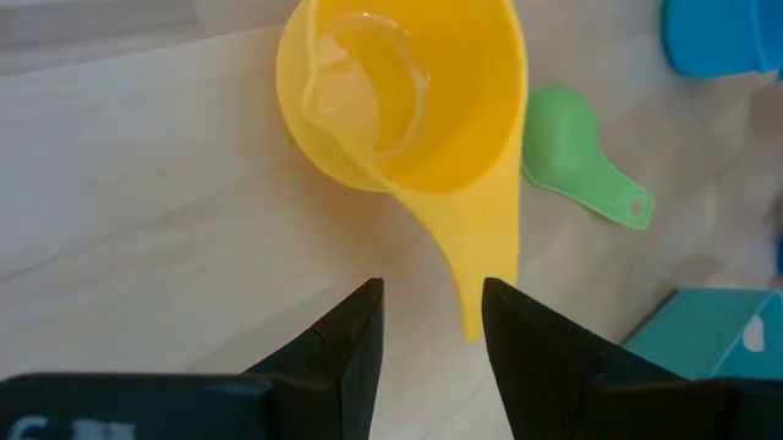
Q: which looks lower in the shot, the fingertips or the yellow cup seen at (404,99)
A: the fingertips
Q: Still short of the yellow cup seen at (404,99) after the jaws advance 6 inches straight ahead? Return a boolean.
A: false
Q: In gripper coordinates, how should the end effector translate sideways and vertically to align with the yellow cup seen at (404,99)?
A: left 0.3 inches; up 1.9 inches
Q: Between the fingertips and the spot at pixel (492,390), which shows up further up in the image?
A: the fingertips
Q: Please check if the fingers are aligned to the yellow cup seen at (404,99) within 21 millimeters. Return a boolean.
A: false
